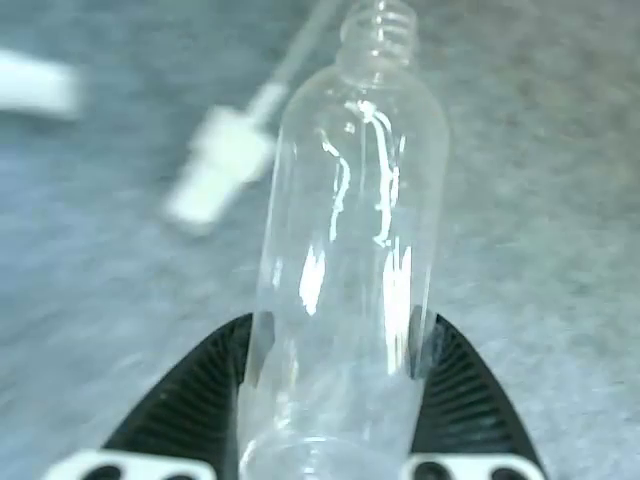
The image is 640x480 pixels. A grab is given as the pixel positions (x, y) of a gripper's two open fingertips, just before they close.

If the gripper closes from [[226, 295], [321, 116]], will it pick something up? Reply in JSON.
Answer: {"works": false, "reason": "slips"}

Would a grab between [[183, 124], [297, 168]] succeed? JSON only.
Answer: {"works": true}

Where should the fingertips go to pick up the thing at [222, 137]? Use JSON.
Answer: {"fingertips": [[174, 139], [265, 209]]}

